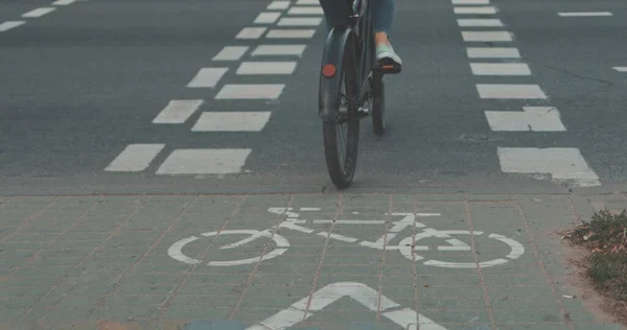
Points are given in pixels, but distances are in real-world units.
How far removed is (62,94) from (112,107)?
0.89 meters

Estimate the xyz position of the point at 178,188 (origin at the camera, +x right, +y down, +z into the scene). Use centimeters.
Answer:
(-81, 14, 741)

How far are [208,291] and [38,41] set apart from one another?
10168 millimetres

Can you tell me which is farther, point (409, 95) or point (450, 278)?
point (409, 95)

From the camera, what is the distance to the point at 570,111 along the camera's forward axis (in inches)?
387

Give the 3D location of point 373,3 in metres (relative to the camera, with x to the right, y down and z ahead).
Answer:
(0.38, -1.03, 7.85)

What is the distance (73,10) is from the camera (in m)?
17.8

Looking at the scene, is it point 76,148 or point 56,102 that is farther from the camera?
point 56,102

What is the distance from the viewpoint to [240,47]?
13.7 m

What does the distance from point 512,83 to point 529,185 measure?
3.84 m

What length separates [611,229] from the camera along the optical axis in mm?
5691

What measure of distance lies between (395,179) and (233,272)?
2.39 meters

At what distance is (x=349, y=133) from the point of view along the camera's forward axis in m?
7.42

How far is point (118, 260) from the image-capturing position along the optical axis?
5.77 m

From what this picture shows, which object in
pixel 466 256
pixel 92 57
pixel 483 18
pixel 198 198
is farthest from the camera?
pixel 483 18

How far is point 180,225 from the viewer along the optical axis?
21.1 feet

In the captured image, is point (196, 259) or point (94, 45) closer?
point (196, 259)

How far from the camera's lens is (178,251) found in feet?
19.4

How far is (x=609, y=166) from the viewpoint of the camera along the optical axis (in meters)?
7.98

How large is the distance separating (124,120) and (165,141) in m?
0.94

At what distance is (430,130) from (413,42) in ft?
15.2

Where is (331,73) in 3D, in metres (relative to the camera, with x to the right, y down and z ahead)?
(0.10, -0.50, 6.81)

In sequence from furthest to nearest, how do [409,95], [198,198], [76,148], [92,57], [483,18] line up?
[483,18], [92,57], [409,95], [76,148], [198,198]
